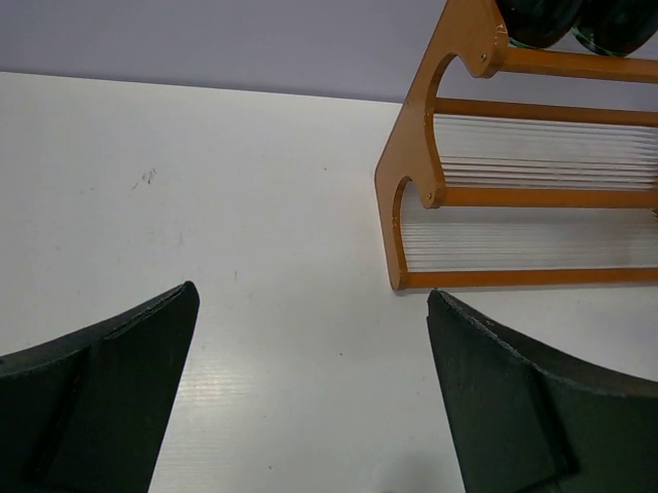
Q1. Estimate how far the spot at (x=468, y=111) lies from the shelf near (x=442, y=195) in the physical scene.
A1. Approx. 140 millimetres.

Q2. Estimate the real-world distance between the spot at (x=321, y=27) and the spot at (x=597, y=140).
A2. Approx. 510 millimetres.

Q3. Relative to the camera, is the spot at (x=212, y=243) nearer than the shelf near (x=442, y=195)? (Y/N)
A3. N.

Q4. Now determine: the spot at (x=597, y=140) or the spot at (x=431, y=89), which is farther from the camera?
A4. The spot at (x=597, y=140).

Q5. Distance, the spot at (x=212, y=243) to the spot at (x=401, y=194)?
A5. Approx. 250 millimetres.

